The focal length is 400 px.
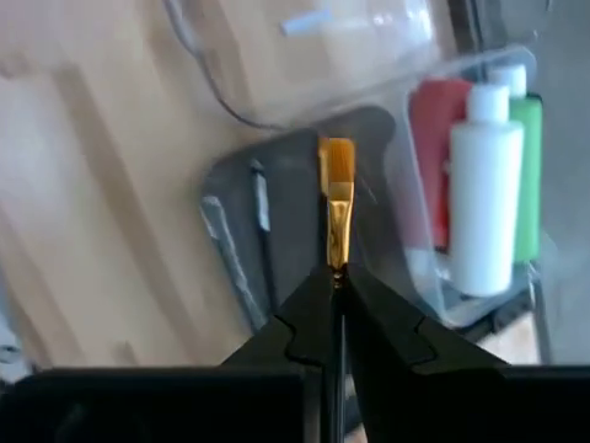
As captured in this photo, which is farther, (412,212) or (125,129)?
(412,212)

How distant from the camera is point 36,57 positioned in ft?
0.81

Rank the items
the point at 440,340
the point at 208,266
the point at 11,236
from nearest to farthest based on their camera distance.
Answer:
1. the point at 440,340
2. the point at 11,236
3. the point at 208,266

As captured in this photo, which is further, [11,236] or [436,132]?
[436,132]

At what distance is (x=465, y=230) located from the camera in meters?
0.31

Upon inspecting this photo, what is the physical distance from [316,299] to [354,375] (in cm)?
2.3

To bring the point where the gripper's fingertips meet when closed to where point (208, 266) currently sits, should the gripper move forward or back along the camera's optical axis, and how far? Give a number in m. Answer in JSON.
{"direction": "forward", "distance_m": 0.198}

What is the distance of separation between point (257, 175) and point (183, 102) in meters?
0.07

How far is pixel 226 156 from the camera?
301mm

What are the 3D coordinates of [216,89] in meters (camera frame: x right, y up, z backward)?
(-0.056, 0.095, -0.291)

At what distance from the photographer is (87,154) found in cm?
26.4

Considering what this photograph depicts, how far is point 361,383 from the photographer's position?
8.5 centimetres

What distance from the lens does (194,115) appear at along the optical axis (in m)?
0.29

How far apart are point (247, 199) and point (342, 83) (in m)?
0.13

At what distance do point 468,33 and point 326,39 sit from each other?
14.5cm

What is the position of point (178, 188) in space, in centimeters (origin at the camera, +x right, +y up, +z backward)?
(-8.3, 2.3, -29.0)

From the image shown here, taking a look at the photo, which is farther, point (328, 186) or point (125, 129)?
point (125, 129)

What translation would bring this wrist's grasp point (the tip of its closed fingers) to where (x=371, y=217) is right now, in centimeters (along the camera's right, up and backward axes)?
(5.4, 2.2, -24.8)

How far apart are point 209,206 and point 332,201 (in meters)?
0.20

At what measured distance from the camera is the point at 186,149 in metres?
0.29

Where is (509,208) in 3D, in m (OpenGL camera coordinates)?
(0.161, 0.010, -0.294)

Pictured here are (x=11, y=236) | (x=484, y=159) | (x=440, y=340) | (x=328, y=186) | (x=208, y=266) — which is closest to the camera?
(x=440, y=340)

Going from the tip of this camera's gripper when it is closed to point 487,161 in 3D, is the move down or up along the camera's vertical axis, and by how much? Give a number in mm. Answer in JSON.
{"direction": "up", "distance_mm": 60}

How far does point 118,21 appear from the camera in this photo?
0.854 ft

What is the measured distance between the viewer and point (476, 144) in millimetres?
279

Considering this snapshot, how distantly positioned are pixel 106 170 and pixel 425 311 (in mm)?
259

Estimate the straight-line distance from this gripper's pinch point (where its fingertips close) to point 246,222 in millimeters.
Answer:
212
